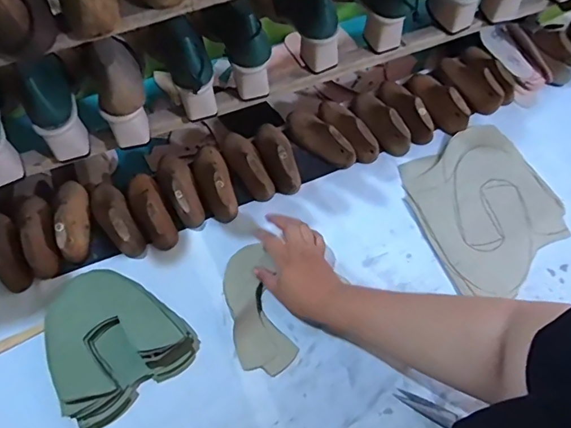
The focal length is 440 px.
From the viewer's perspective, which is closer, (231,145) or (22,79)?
(22,79)

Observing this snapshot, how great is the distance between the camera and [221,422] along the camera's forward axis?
1.885 ft

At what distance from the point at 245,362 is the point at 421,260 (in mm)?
299

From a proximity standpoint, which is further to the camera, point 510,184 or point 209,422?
point 510,184

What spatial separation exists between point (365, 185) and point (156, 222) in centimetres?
33.6

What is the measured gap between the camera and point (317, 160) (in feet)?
2.452

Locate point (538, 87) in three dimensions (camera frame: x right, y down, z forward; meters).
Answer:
(0.448, -0.224, 0.792)

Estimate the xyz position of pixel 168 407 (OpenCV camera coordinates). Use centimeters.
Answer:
(-15.4, 25.4, 58.1)

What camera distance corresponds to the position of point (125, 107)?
0.565m

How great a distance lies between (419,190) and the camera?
0.715m

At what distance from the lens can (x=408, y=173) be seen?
733mm

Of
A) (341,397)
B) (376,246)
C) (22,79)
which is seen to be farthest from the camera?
(376,246)

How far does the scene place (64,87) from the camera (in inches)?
23.42

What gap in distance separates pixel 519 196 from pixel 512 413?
49.4 cm

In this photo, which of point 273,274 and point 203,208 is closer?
point 273,274

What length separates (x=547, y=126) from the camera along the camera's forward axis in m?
0.770

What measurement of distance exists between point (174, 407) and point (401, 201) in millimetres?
449

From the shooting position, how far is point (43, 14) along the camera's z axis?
443mm

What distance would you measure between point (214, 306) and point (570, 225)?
0.559 metres

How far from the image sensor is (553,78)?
31.27 inches

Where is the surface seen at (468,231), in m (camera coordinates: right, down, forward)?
(0.278, 0.027, 0.678)

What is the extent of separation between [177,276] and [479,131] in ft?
1.810

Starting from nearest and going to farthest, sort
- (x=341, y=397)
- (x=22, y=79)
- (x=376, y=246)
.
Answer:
(x=22, y=79)
(x=341, y=397)
(x=376, y=246)
